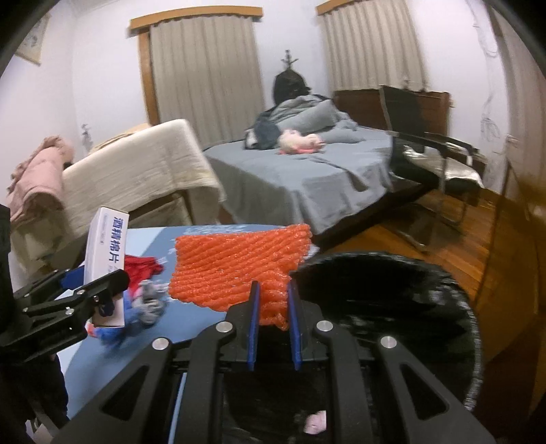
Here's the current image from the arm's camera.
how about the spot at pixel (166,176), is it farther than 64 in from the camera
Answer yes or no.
No.
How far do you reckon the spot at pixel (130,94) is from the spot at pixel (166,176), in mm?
2232 mm.
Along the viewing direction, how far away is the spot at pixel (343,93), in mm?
2434 mm.
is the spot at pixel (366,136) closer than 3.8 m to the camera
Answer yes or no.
Yes.
